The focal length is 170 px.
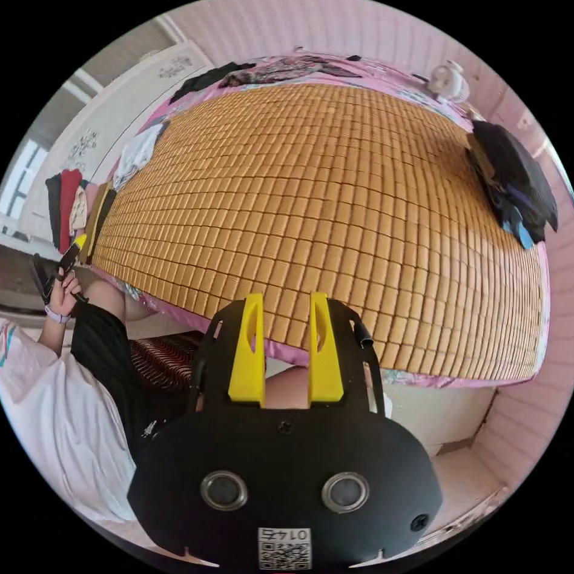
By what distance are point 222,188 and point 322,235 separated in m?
0.221

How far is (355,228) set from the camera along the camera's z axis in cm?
23.5

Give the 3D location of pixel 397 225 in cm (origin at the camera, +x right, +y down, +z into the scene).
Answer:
(17.3, -9.8, 22.5)

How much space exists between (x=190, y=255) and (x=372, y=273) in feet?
1.002

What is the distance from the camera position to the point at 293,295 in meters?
0.239

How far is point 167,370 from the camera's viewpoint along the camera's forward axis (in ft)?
1.031

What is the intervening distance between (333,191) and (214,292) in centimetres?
25.5

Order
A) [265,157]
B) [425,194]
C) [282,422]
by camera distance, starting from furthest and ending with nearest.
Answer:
[265,157], [425,194], [282,422]

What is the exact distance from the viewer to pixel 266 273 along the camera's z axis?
0.825ft

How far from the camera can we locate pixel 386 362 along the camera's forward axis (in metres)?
0.203

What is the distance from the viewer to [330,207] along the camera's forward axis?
0.247 metres

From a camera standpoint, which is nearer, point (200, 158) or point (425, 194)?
point (425, 194)

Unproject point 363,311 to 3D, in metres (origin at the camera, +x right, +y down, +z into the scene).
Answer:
(0.106, 0.033, 0.220)

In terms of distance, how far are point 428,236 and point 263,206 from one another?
27.9 centimetres

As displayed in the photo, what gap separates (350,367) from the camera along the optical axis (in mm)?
66

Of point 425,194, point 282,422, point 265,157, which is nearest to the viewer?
point 282,422

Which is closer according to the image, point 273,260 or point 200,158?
point 273,260

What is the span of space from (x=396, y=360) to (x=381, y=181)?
0.293 meters

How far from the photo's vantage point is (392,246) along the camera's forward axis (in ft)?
0.730

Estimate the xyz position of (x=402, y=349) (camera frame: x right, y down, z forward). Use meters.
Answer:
(0.167, 0.089, 0.201)

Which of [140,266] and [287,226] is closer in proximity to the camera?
[287,226]

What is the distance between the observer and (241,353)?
0.235 ft

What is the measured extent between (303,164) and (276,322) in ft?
0.932
